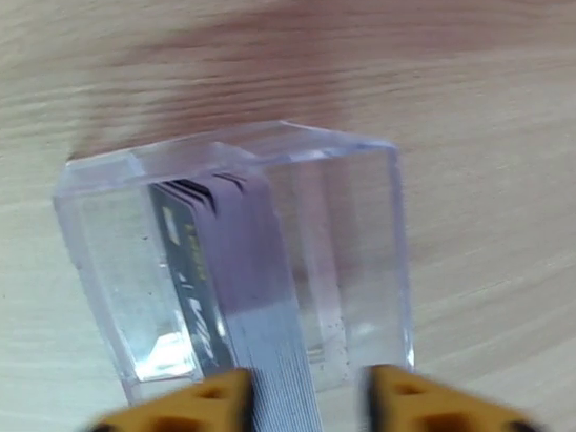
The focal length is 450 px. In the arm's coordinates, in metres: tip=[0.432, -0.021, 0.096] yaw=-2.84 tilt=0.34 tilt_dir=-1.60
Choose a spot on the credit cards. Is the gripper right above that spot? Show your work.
Credit cards: at (233, 286)
Where the gripper would land: (305, 334)
Offset right in the picture ~ -0.018 m
Offset up in the picture ~ 0.016 m
Picture right, in the arm's axes = (cos(yaw), sin(yaw)) = (cos(-2.84), sin(-2.84)) = (-0.955, -0.297)
Picture up, in the arm's axes = (-sin(yaw), cos(yaw)) = (0.297, -0.955)
Move = offset right * picture right + offset up * picture up = -0.018 * (-0.955, -0.297) + 0.016 * (0.297, -0.955) = (0.022, -0.010) m
Goal = tip + move = (0.432, -0.021) + (0.022, -0.010) = (0.454, -0.031) m
Length of the move = sqrt(0.022**2 + (-0.010)**2) = 0.024 m
Lined up (within 0.02 m)? 0.024 >= 0.02, so no
